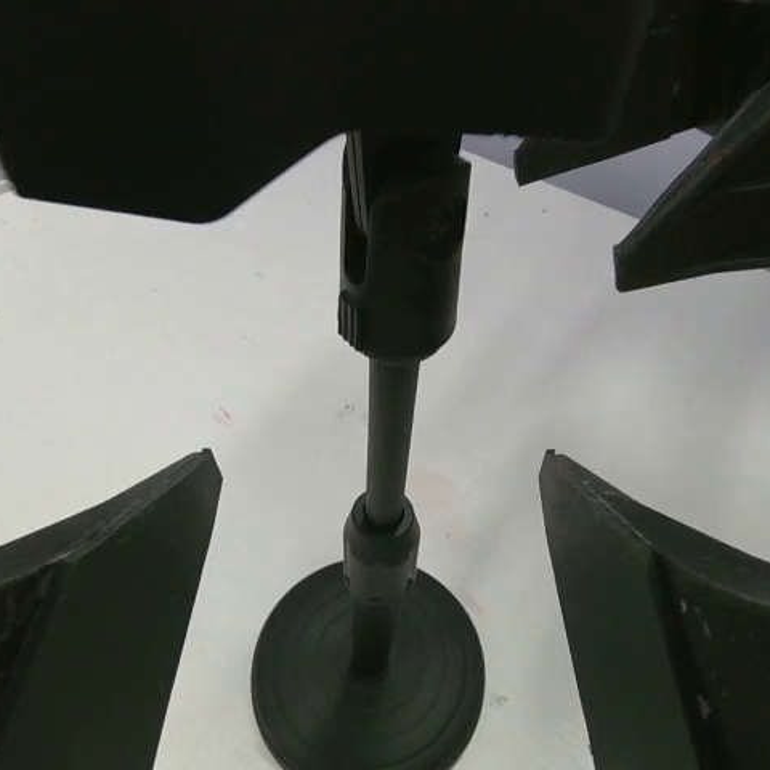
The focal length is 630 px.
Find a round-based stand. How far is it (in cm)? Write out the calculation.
Position in the image: (324, 717)
Edge pixels: (254, 666), (483, 666)
Span in the image = 483 - 254 = 229 px
True span: about 10.7 cm
Distance = focal length * true span / span in the image = 630 * 10.7 / 229 = 29.4 cm
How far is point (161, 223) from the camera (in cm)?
51.3
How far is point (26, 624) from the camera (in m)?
0.08
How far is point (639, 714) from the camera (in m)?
0.09
